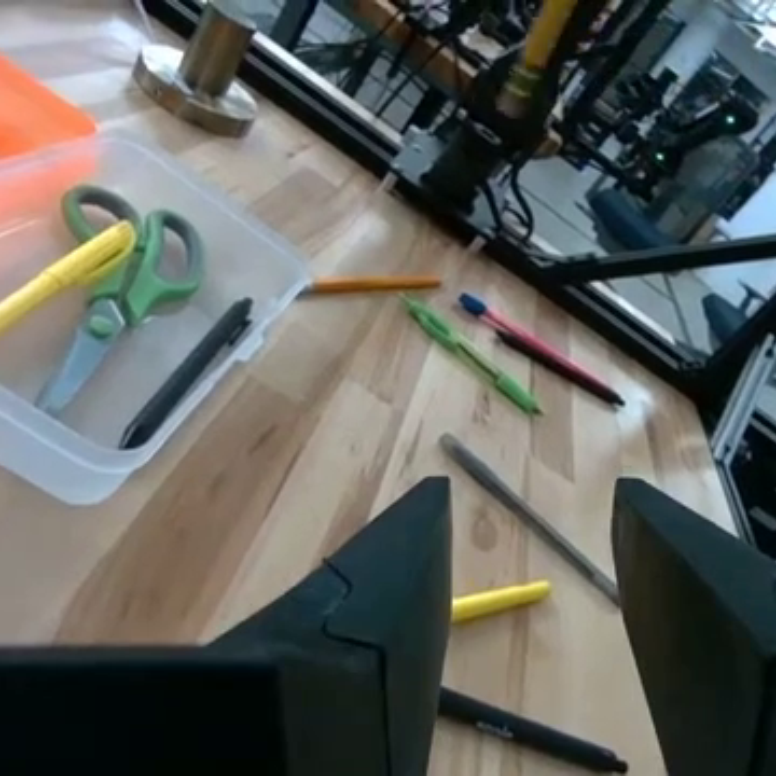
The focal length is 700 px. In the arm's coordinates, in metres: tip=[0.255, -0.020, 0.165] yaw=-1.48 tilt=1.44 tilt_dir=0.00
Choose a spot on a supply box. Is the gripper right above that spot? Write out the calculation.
Supply box: at (46, 440)
Spot straight below the gripper: below the image
Offset right in the image: about -0.096 m
Offset up in the image: about 0.104 m
Image right, in the arm's axes = (cos(yaw), sin(yaw)) = (cos(-1.48), sin(-1.48)) = (0.091, -0.996)
Image up, in the arm's axes = (-sin(yaw), cos(yaw)) = (0.996, 0.091)
Move = offset right * image right + offset up * image up = -0.096 * (0.091, -0.996) + 0.104 * (0.996, 0.091) = (0.095, 0.105) m
New position = tip + move = (0.255, -0.020) + (0.095, 0.105) = (0.350, 0.085) m
Length of the move = sqrt(0.095^2 + 0.105^2) = 0.142 m
Lined up (within 0.02 m)? 0.142 >= 0.02, so no
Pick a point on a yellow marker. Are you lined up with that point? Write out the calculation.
Yellow marker: at (29, 296)
Spot straight below the gripper: below the image
Offset right in the image: about -0.146 m
Offset up in the image: about 0.188 m
Image right, in the arm's axes = (cos(yaw), sin(yaw)) = (cos(-1.48), sin(-1.48)) = (0.091, -0.996)
Image up, in the arm's axes = (-sin(yaw), cos(yaw)) = (0.996, 0.091)
Move = offset right * image right + offset up * image up = -0.146 * (0.091, -0.996) + 0.188 * (0.996, 0.091) = (0.174, 0.163) m
New position = tip + move = (0.255, -0.020) + (0.174, 0.163) = (0.429, 0.143) m
Length of the move = sqrt(0.174^2 + 0.163^2) = 0.238 m
Lined up (within 0.02 m)? 0.238 >= 0.02, so no
